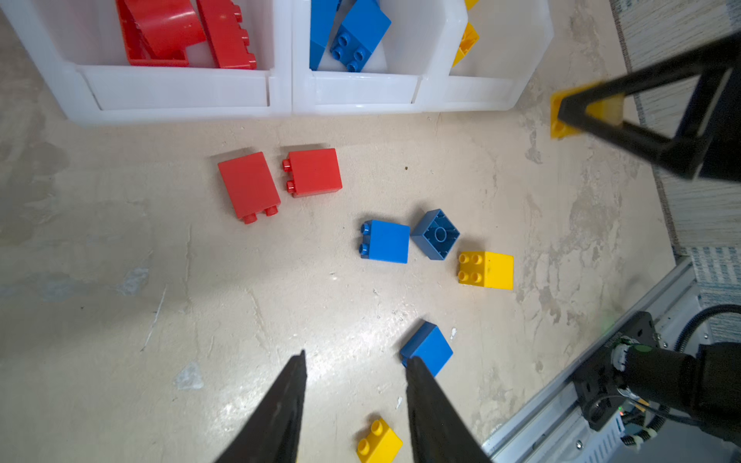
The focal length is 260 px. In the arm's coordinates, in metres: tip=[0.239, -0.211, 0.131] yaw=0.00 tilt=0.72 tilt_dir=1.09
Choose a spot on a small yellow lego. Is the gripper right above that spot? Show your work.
Small yellow lego: at (487, 269)
Where the gripper would land: (297, 317)
Offset right in the image: about 0.170 m
Offset up in the image: about 0.034 m
Image right, in the arm's axes = (cos(yaw), sin(yaw)) = (cos(0.00), sin(0.00)) = (1.000, 0.000)
Image up, in the arm's axes = (-sin(yaw), cos(yaw)) = (0.000, 1.000)
Move = offset right * image right + offset up * image up = 0.170 * (1.000, 0.000) + 0.034 * (0.000, 1.000) = (0.170, 0.034) m
Target = tip + move = (0.239, -0.211) + (0.170, 0.034) = (0.409, -0.177) m
Distance to move = sqrt(0.170^2 + 0.034^2) = 0.173 m
Lined up (within 0.02 m)? 0.173 >= 0.02, so no
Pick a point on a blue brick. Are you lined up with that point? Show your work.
Blue brick: at (384, 245)
Where the gripper would land: (297, 317)
Offset right in the image: about 0.069 m
Offset up in the image: about 0.054 m
Image right, in the arm's axes = (cos(yaw), sin(yaw)) = (cos(0.00), sin(0.00)) = (1.000, 0.000)
Image up, in the arm's axes = (-sin(yaw), cos(yaw)) = (0.000, 1.000)
Move = offset right * image right + offset up * image up = 0.069 * (1.000, 0.000) + 0.054 * (0.000, 1.000) = (0.069, 0.054) m
Target = tip + move = (0.239, -0.211) + (0.069, 0.054) = (0.308, -0.157) m
Distance to move = sqrt(0.069^2 + 0.054^2) = 0.088 m
Lined up (within 0.02 m)? 0.088 >= 0.02, so no
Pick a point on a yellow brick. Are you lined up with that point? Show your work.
Yellow brick: at (606, 110)
Where the gripper would land: (297, 317)
Offset right in the image: about 0.189 m
Offset up in the image: about 0.136 m
Image right, in the arm's axes = (cos(yaw), sin(yaw)) = (cos(0.00), sin(0.00)) = (1.000, 0.000)
Image up, in the arm's axes = (-sin(yaw), cos(yaw)) = (0.000, 1.000)
Move = offset right * image right + offset up * image up = 0.189 * (1.000, 0.000) + 0.136 * (0.000, 1.000) = (0.189, 0.136) m
Target = tip + move = (0.239, -0.211) + (0.189, 0.136) = (0.428, -0.075) m
Distance to move = sqrt(0.189^2 + 0.136^2) = 0.233 m
Lined up (within 0.02 m)? 0.233 >= 0.02, so no
